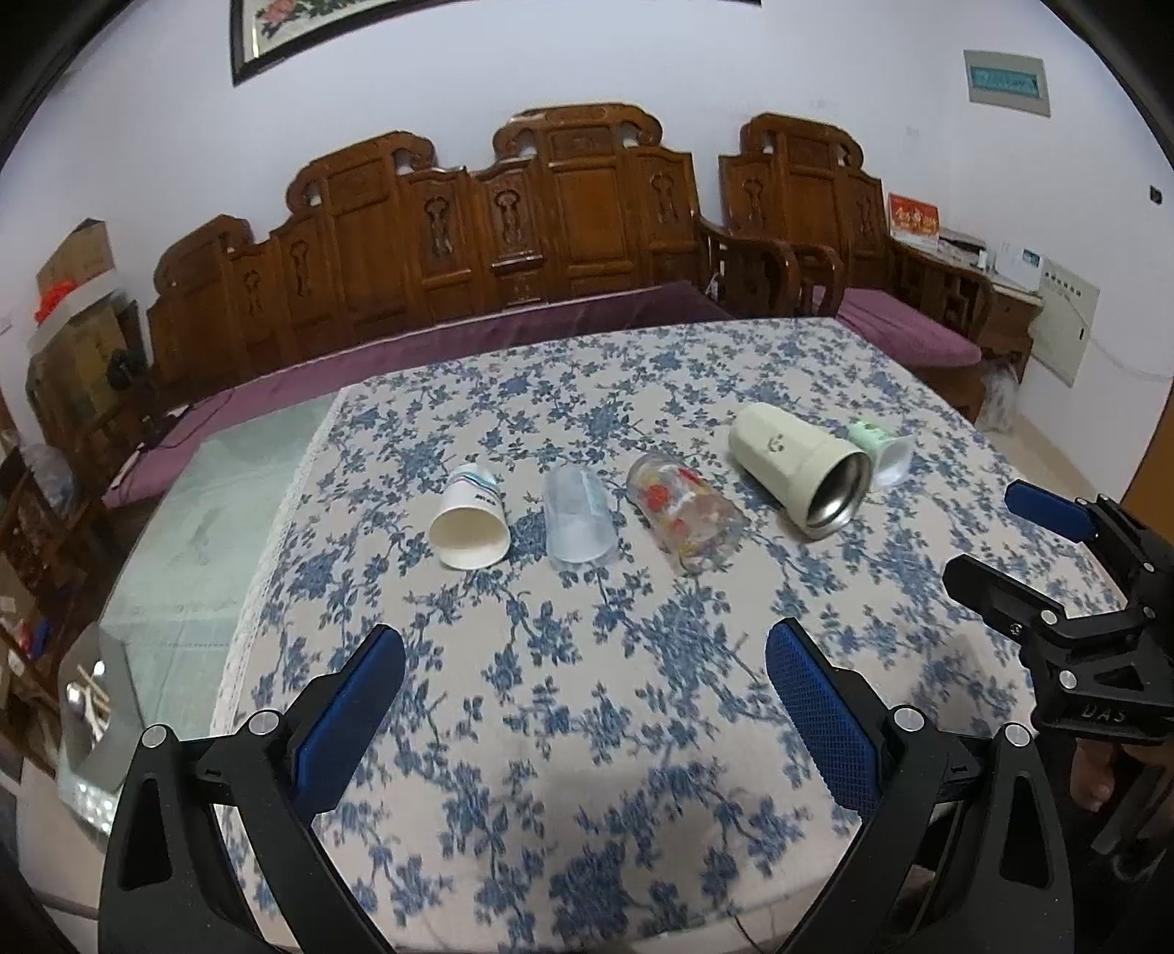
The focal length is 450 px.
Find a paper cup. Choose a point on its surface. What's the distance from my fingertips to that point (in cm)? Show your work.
Where the fingertips would meet: pixel (585, 616), depth ≈ 13.1 cm
Paper cup: pixel (470, 519), depth ≈ 37.0 cm
Ahead = object depth - fingertip depth = 37.0 - 13.1 = 23.9 cm
Right of the fingertips ≈ -9.6 cm
Down from the fingertips ≈ -1.7 cm
Distance = √(ahead² + right² + down²) = √(23.9² + (-9.6)² + (-1.7)²) = 25.8 cm
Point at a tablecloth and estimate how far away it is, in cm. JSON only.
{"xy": [558, 734], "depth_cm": 27.7}
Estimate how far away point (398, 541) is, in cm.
43.2
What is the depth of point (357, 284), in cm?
119.4
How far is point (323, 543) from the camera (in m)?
0.436
